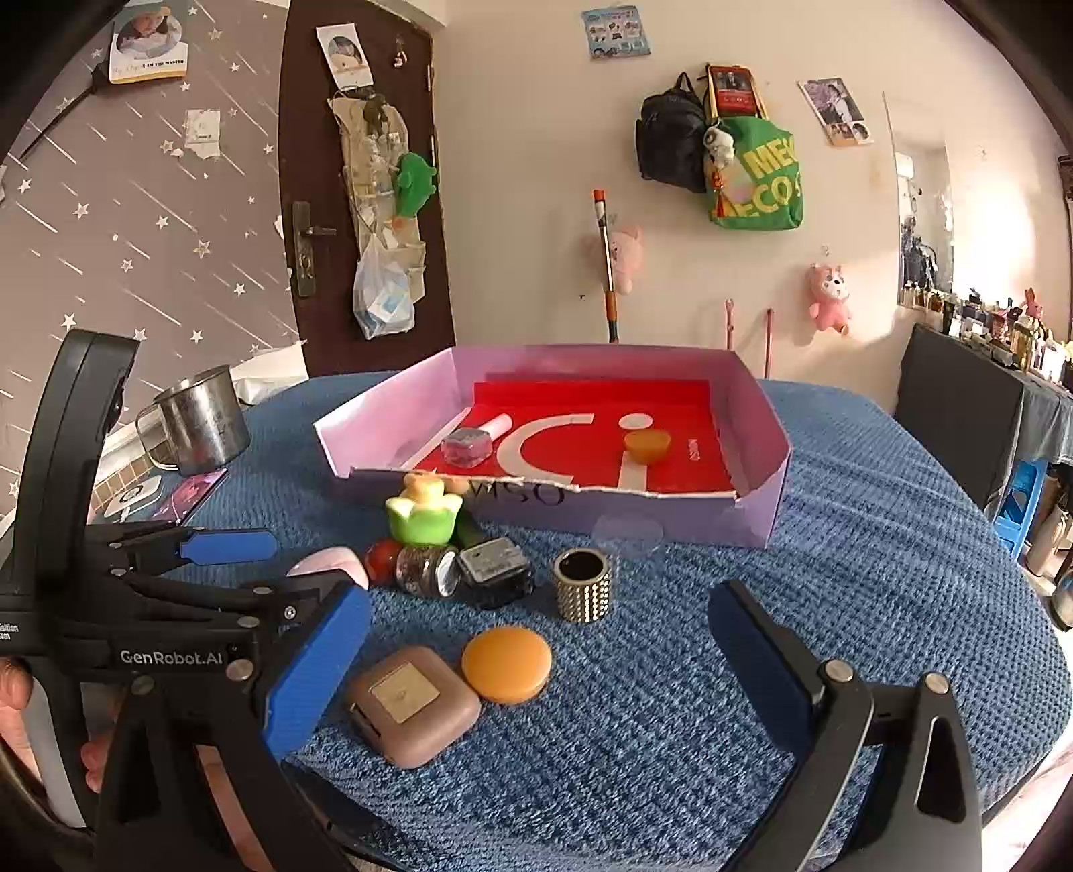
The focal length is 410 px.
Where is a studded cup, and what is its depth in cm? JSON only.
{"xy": [582, 585], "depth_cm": 18.1}
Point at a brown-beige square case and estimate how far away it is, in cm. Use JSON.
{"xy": [413, 705], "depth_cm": 13.9}
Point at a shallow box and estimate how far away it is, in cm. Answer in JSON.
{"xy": [765, 430], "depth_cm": 24.5}
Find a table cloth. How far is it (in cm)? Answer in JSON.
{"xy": [839, 537], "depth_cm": 21.7}
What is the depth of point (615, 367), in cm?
41.4
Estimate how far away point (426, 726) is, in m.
0.131
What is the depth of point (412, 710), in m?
0.136
